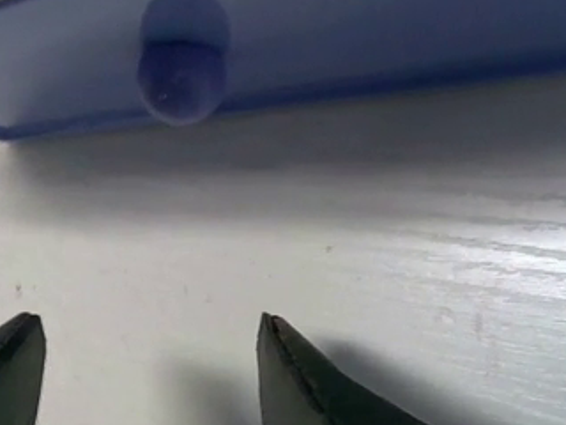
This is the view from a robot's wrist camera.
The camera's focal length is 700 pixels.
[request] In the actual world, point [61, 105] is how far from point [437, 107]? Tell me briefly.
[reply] Around 103 mm, point to point.
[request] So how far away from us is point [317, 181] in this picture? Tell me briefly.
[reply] Close to 172 mm.
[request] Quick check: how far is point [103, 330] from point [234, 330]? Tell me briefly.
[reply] The distance is about 49 mm.
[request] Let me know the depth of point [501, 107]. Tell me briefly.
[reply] Its depth is about 152 mm.
